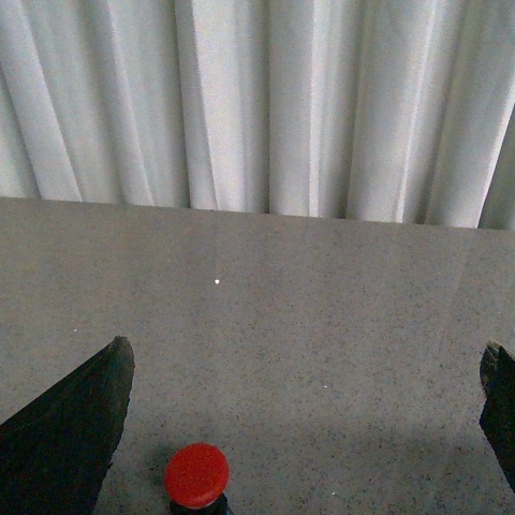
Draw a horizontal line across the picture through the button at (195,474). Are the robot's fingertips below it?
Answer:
No.
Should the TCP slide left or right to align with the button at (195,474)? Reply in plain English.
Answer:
Easy: left.
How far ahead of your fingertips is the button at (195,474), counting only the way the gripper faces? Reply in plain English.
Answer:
7.5 cm in the pointing direction.
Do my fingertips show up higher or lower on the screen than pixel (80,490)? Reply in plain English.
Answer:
In the photo, the fingertips appear higher than pixel (80,490).
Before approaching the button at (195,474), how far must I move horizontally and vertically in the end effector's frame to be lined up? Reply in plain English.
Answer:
Go 4.9 cm left and 16.0 cm down.
